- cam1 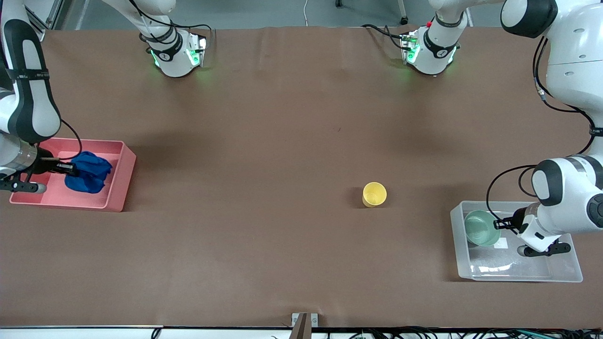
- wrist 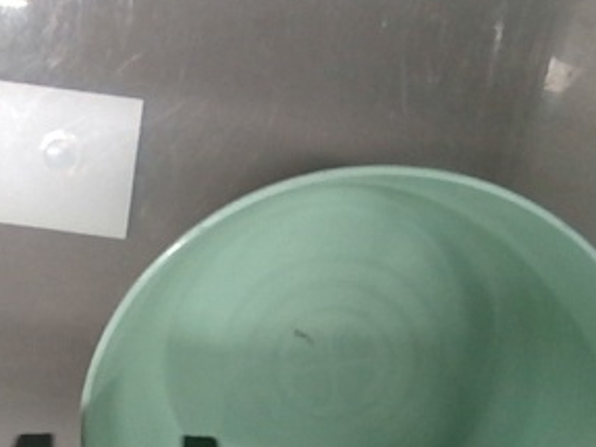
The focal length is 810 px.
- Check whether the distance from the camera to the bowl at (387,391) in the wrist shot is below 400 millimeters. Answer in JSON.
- {"estimate": true}
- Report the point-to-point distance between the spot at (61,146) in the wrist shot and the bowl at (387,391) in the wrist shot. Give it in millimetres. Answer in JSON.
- {"estimate_mm": 106}
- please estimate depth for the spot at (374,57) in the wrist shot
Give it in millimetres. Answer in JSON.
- {"estimate_mm": 197}
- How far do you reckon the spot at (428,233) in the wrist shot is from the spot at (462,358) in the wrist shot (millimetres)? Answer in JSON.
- {"estimate_mm": 34}
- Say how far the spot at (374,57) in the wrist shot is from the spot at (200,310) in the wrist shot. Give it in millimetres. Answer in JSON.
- {"estimate_mm": 76}
